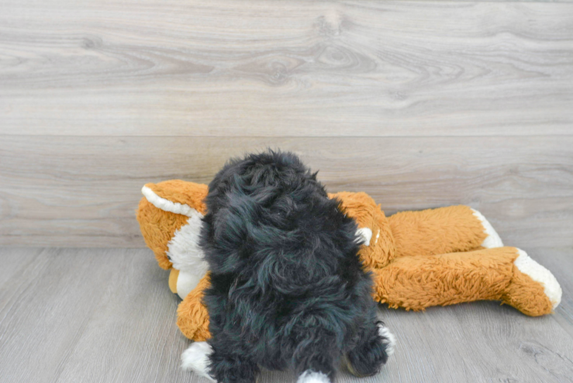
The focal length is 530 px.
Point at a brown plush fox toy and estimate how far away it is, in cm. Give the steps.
Position in the image: (386, 252)
Edges: (143, 235), (552, 276)
Apparent size = √((552 − 143)² + (276 − 235)²) = 411 px
Physical size ≈ 53.0 cm
Distance = focal length × physical size / apparent size = 530 × 53.0 / 411 = 68.3 cm
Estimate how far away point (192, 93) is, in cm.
74.9
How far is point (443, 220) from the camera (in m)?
0.761
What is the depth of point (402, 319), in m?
0.676
